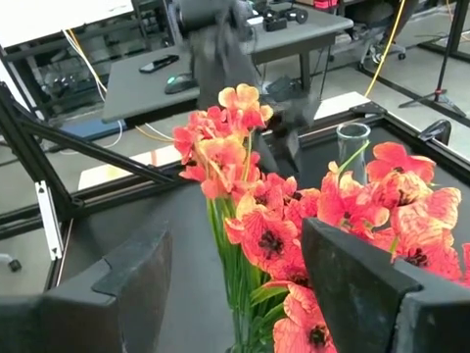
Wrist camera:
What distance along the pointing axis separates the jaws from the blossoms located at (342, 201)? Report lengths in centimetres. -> Approx. 4.6 centimetres.
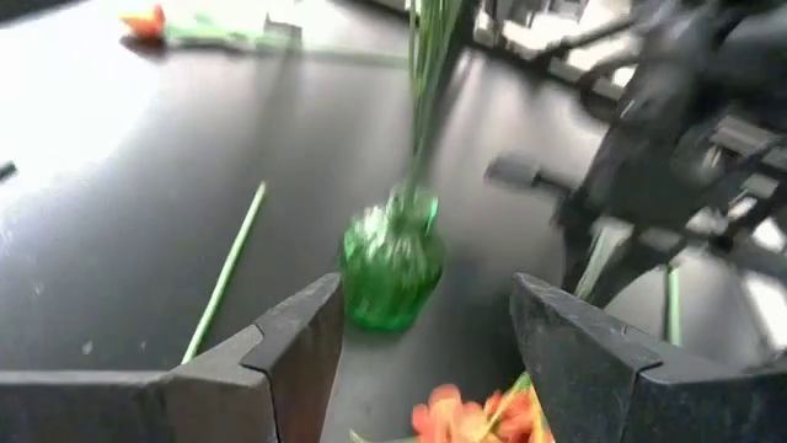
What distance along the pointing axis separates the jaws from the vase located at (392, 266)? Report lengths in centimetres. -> Approx. 10.1 centimetres.
